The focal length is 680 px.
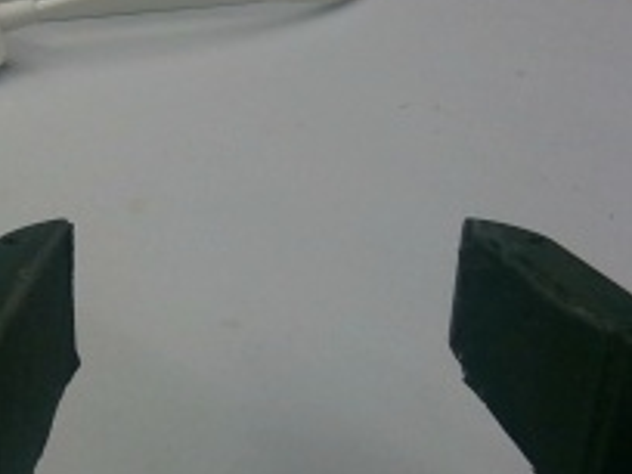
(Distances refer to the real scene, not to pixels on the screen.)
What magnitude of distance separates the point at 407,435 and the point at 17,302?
0.143 metres

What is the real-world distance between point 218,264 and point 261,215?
0.028 m

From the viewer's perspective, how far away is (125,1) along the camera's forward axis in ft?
0.992

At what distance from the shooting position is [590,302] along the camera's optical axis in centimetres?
8.2

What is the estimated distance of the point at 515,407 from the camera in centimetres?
9.0

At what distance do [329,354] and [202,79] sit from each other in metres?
0.140

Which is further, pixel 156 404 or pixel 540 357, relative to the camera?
pixel 156 404

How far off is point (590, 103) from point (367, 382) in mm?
178

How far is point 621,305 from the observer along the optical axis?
3.21 inches

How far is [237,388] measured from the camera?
7.64 inches

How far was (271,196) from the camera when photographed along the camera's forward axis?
0.246 metres

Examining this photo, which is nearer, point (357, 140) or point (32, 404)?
point (32, 404)

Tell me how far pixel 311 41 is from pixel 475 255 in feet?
0.774

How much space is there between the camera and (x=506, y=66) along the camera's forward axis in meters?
0.321

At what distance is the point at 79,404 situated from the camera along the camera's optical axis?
0.182m

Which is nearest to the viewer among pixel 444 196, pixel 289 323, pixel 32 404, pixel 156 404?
pixel 32 404

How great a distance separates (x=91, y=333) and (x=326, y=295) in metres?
0.075

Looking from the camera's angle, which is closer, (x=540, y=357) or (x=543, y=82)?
(x=540, y=357)

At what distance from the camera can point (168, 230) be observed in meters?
0.228

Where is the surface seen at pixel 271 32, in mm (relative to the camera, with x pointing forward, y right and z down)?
(315, -22, -96)

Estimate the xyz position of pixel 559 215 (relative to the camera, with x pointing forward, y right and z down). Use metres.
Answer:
(0.263, 0.087, -0.008)

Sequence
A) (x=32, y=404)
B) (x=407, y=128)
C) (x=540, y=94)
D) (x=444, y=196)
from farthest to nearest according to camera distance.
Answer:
(x=540, y=94) → (x=407, y=128) → (x=444, y=196) → (x=32, y=404)

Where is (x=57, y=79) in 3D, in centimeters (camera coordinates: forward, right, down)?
(27.3, -11.0, -6.8)
